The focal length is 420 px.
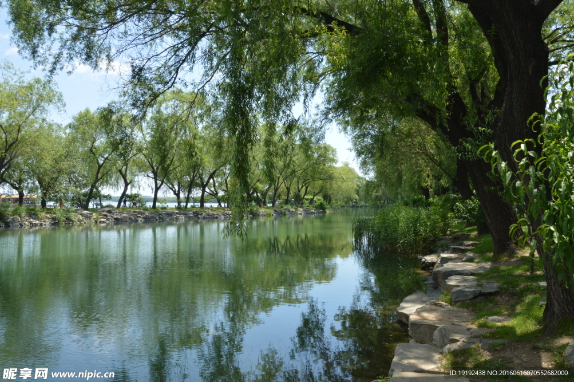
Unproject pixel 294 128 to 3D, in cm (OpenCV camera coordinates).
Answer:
(11, -93, 628)

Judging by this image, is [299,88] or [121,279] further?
[121,279]

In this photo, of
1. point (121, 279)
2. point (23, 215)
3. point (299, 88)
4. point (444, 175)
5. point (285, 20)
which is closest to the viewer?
point (285, 20)

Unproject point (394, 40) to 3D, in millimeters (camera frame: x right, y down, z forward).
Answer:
(1448, -2030, 5727)

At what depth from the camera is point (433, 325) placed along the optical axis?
5.25 m

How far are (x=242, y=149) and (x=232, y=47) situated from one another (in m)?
1.28

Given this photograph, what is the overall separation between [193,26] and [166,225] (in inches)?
946

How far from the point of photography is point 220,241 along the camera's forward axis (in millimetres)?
18195

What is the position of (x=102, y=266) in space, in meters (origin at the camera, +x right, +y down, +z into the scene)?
(-5.29, 2.17, 12.18)

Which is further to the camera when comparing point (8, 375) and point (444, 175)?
point (444, 175)

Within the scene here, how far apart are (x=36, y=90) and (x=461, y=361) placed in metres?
28.0

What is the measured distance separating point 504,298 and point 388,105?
10.6ft

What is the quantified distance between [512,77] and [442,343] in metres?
3.10

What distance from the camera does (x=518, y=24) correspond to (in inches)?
182

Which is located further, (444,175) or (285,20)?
(444,175)

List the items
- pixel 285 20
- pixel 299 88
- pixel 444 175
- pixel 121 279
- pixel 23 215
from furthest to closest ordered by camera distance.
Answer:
pixel 23 215, pixel 444 175, pixel 121 279, pixel 299 88, pixel 285 20

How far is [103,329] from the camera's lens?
21.7 feet

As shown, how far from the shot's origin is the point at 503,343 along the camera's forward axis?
13.6 feet

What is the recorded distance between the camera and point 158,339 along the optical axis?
20.5 feet

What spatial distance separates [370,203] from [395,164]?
25.5ft

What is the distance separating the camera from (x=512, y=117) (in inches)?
187

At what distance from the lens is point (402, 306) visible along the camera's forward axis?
7.17 meters

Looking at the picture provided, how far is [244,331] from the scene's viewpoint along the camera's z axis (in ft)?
22.1
